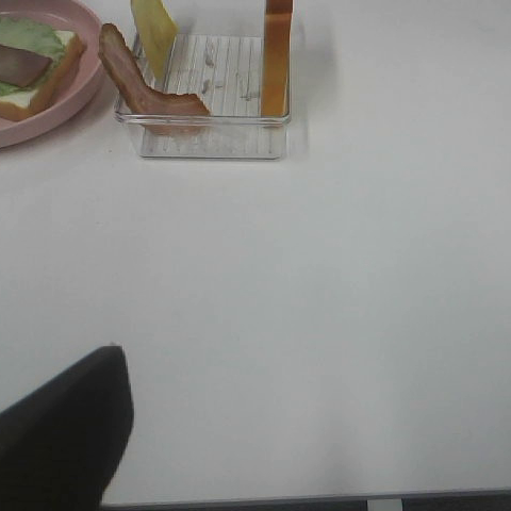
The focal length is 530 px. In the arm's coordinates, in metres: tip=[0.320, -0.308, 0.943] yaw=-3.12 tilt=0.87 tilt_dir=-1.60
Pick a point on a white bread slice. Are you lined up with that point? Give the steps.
White bread slice: pixel (20, 105)
Going straight down, the gripper lands at: (293, 471)
Offset right in the picture ≈ -0.224 m
Offset up in the picture ≈ 0.273 m
Picture right, in the arm's axes = (cos(yaw), sin(yaw)) = (cos(-3.12), sin(-3.12)) = (-1.000, -0.022)
Picture up, in the arm's axes = (-sin(yaw), cos(yaw)) = (0.022, -1.000)
Move = offset right × picture right + offset up × picture up = -0.224 × (-1.000, -0.022) + 0.273 × (0.022, -1.000) = (0.230, -0.268) m
New position = tip + move = (0.320, -0.308) + (0.230, -0.268) = (0.550, -0.576) m
Distance to move = √(0.230² + (-0.268)²) = 0.353 m
Lined up (within 0.02 m)? 0.353 ≥ 0.02, so no
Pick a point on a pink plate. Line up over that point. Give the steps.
Pink plate: pixel (9, 132)
Going straight down, the gripper lands at: (293, 471)
Offset right in the picture ≈ -0.224 m
Offset up in the picture ≈ 0.242 m
Picture right, in the arm's axes = (cos(yaw), sin(yaw)) = (cos(-3.12), sin(-3.12)) = (-1.000, -0.022)
Picture up, in the arm's axes = (-sin(yaw), cos(yaw)) = (0.022, -1.000)
Move = offset right × picture right + offset up × picture up = -0.224 × (-1.000, -0.022) + 0.242 × (0.022, -1.000) = (0.229, -0.237) m
New position = tip + move = (0.320, -0.308) + (0.229, -0.237) = (0.549, -0.545) m
Distance to move = √(0.229² + (-0.237)²) = 0.330 m
Lined up before moving (within 0.02 m)? 0.330 ≥ 0.02, so no
